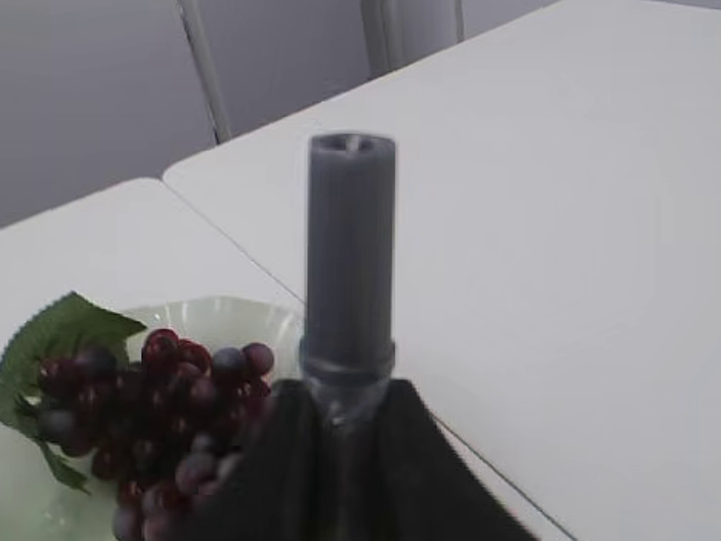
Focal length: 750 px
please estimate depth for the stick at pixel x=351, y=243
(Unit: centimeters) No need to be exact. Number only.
10
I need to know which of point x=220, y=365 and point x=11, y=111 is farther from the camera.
point x=11, y=111
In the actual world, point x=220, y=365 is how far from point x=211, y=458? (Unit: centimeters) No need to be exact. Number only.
5
